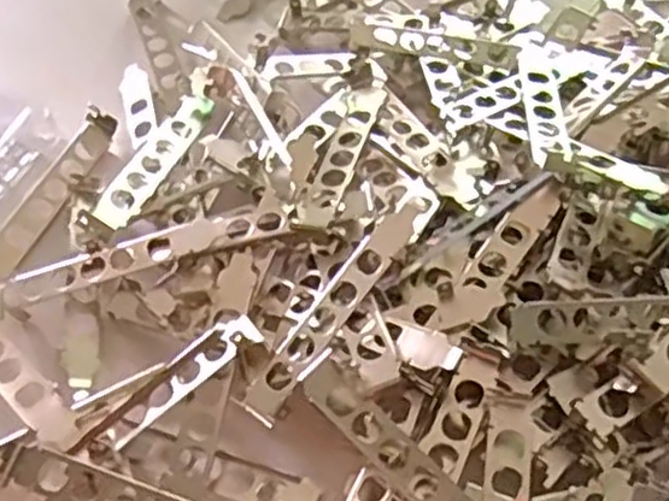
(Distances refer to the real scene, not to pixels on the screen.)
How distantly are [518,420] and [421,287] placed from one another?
0.074 meters

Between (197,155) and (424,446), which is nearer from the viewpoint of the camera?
(424,446)

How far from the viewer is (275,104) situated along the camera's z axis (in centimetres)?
44.8

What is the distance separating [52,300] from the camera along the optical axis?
15.91 inches

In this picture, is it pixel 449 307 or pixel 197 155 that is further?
pixel 197 155

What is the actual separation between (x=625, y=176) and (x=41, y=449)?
0.941 ft

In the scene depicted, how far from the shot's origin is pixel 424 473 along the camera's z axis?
33.6 centimetres

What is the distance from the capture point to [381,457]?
339mm

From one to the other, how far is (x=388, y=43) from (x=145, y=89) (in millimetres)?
148

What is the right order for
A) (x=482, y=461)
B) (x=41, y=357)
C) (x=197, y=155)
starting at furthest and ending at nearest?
(x=197, y=155)
(x=41, y=357)
(x=482, y=461)

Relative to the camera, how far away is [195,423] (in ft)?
1.192

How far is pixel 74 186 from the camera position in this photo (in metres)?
0.444

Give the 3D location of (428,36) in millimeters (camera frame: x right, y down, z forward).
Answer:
(54, -123, 474)

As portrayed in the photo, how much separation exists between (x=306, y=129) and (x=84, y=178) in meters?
0.125

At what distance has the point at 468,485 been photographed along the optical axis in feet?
1.088

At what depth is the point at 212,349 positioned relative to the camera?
0.372m

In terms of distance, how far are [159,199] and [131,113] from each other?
0.081 metres

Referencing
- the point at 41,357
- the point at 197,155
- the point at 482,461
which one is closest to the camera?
the point at 482,461

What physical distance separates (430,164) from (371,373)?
0.414 ft

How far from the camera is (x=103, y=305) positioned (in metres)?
0.404

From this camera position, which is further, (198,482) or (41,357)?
(41,357)

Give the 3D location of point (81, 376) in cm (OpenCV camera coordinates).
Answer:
(-12.0, 6.0, 38.8)

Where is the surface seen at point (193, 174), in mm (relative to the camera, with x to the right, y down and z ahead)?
(-76, -41, 442)
